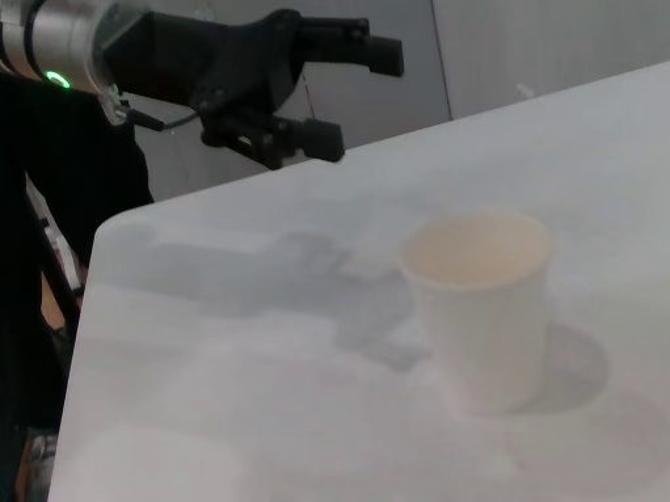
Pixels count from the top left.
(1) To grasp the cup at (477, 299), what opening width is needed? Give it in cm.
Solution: approximately 6.1cm
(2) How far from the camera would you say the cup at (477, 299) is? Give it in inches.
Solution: approximately 14.2in
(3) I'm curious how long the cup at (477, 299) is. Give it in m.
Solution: approximately 0.102m
